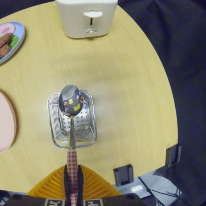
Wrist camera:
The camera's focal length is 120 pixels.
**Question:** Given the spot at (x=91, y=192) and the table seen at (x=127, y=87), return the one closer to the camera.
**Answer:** spot at (x=91, y=192)

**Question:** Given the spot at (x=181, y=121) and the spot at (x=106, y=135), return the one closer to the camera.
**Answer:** spot at (x=106, y=135)

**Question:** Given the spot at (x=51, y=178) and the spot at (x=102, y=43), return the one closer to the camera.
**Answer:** spot at (x=51, y=178)

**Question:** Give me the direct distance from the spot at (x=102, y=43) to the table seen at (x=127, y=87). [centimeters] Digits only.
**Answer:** 16.1

